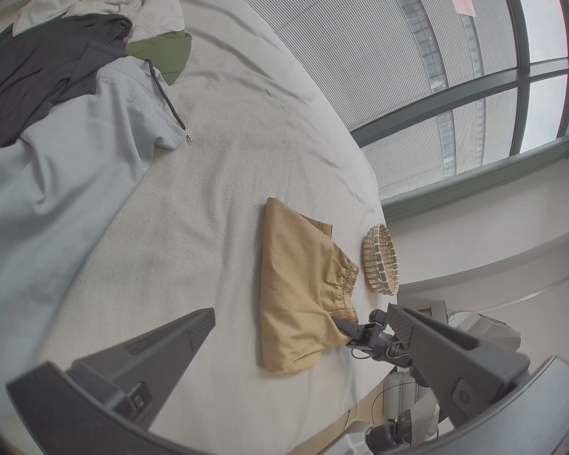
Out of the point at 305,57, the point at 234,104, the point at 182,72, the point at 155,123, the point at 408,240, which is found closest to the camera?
the point at 155,123

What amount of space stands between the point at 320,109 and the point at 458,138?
1.364m

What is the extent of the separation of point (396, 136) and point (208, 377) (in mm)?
1660

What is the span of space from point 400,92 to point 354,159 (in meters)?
0.734

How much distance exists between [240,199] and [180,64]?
254 mm

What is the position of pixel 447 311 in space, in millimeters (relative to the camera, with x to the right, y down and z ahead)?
(1995, 1083, 1652)

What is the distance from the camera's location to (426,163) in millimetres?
1348

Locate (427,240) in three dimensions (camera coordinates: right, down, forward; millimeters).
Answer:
(1491, 152, 1596)

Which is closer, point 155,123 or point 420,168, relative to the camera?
point 155,123

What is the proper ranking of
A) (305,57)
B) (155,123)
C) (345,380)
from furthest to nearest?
1. (305,57)
2. (345,380)
3. (155,123)

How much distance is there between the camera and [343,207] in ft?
1.949

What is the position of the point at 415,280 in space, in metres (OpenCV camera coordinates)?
(1.326, 0.564, 1.574)

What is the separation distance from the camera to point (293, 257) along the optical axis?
0.291 m

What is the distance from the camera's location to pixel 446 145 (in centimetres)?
114.2

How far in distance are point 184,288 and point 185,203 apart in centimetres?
9.8

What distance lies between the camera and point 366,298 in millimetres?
542

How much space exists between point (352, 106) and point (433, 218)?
4.745ft

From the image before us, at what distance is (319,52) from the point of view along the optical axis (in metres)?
0.829

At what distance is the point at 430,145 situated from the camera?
3.878 feet

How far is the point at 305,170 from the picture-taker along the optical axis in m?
0.450

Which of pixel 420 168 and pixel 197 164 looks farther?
pixel 420 168

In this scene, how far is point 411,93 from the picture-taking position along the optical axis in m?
0.945

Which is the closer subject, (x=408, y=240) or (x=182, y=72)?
(x=182, y=72)
